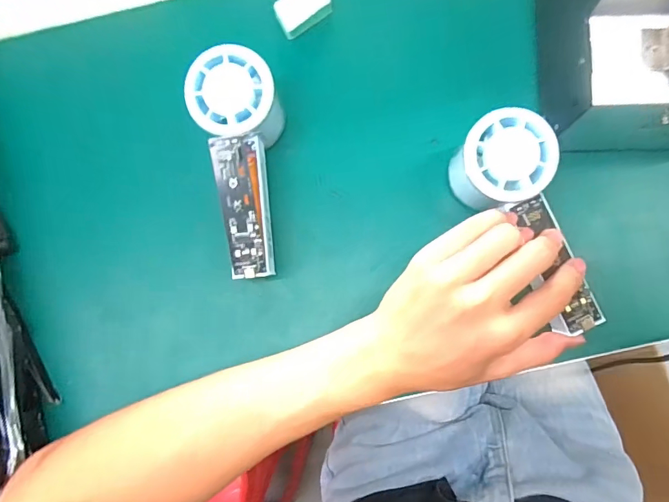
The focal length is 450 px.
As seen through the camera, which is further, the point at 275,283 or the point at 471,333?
the point at 275,283

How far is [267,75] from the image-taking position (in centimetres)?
30.0

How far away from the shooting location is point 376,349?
0.283 metres

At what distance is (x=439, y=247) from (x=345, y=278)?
3.53 inches

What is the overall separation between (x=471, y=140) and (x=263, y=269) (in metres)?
0.160

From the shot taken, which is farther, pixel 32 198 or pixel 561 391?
pixel 561 391

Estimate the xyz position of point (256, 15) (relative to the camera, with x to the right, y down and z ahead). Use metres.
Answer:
(-0.063, -0.190, 0.375)

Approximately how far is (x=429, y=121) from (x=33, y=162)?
32.0cm

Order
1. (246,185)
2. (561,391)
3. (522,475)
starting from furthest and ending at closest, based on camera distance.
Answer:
(561,391), (522,475), (246,185)

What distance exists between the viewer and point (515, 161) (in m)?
0.280

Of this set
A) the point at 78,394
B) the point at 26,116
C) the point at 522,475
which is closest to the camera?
the point at 78,394

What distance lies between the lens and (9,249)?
1.137 feet

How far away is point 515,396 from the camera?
1.751 feet

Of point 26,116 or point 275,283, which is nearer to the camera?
point 275,283

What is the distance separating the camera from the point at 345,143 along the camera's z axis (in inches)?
14.28

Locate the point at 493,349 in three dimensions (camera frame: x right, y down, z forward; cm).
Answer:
(9.0, 5.6, 24.9)

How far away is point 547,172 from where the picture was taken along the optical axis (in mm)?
280

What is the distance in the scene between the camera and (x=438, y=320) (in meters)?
0.255

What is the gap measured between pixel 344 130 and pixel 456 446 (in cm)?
33.6

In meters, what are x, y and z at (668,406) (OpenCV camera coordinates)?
(0.511, 0.238, 0.660)

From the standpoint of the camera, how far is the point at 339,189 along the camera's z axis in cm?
35.5

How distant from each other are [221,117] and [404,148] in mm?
145

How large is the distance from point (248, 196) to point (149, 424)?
0.157 m
